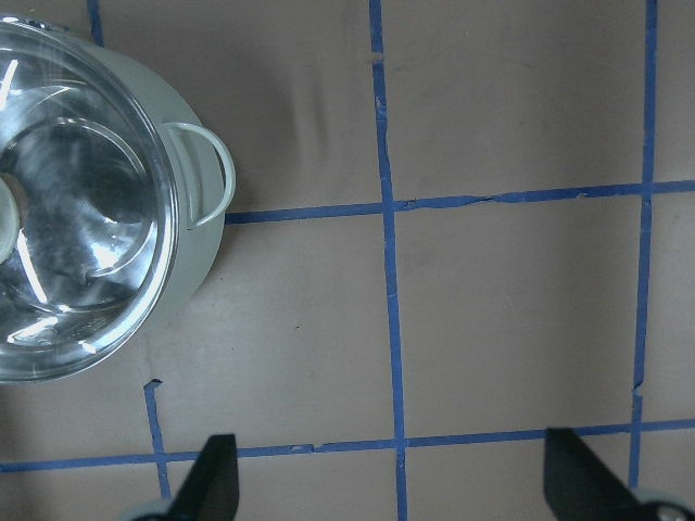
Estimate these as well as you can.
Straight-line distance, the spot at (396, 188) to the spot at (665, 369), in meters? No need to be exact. about 0.32 m
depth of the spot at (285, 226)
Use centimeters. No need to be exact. about 47 cm
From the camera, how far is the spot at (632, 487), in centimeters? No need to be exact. about 52 cm
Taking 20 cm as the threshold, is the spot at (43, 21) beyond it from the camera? yep
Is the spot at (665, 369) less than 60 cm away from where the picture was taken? yep
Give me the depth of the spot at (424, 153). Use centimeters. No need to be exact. about 45 cm
